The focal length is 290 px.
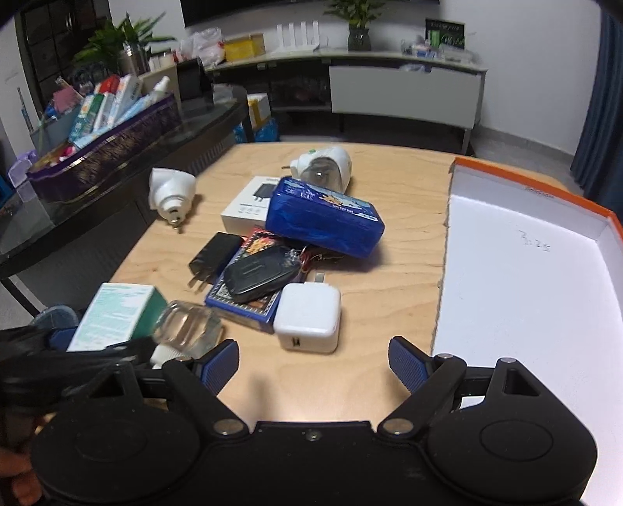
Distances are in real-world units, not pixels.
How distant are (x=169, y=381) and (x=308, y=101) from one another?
1.399 m

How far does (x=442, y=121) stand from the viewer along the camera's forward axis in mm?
989

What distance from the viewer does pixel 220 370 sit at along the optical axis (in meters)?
0.105

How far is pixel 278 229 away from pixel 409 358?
0.146 meters

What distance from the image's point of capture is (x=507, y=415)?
0.051m

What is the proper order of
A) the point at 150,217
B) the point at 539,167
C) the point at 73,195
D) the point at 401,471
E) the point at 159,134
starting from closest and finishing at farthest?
the point at 401,471 → the point at 73,195 → the point at 159,134 → the point at 150,217 → the point at 539,167

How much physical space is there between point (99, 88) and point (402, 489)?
2.245ft

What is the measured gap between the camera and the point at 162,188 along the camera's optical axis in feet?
0.953

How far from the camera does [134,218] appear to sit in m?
0.389

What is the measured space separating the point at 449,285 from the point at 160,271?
0.888ft

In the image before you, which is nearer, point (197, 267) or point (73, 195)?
point (197, 267)

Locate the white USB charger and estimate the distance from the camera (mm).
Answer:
(308, 317), 185 mm

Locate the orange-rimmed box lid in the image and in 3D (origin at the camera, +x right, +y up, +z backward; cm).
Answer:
[526,280], at (19.4, -0.7, -21.4)

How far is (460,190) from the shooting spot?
29.5 cm

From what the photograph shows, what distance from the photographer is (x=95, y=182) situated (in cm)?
28.9

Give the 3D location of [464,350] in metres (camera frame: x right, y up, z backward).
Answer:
(0.108, -0.056, -0.183)

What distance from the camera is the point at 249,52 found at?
44.65 inches

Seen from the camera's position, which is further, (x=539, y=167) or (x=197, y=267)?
(x=539, y=167)

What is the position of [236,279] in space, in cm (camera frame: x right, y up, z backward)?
(-5.6, -0.5, -20.8)
